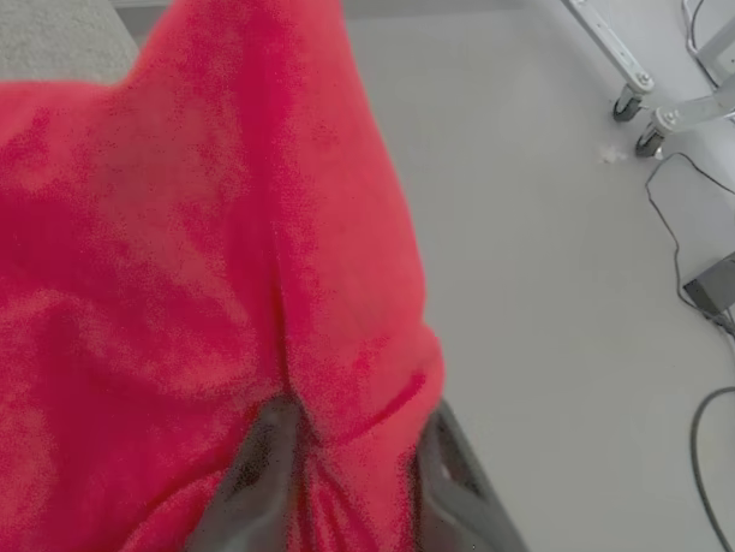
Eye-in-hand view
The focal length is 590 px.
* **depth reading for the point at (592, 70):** 39.4 inches
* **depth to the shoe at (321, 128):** not in frame
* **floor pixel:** (531, 237)
